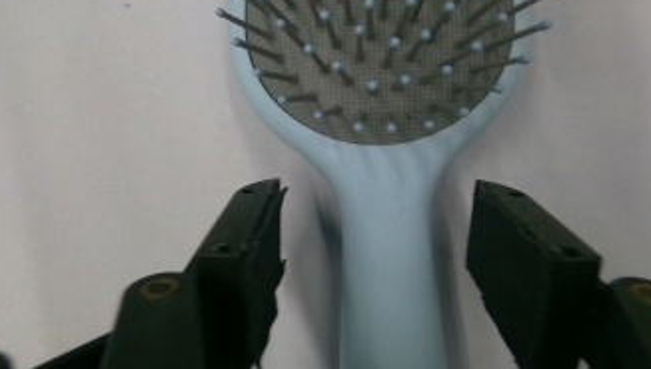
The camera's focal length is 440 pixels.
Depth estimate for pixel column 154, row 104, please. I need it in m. 0.122 meters
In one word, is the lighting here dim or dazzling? Dim
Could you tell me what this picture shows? A light blue hairbrush lies on a pale surface, with its handle between two black gripper fingers.
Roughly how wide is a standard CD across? About 12 centimetres
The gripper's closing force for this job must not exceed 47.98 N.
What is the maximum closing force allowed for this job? 47.98 N
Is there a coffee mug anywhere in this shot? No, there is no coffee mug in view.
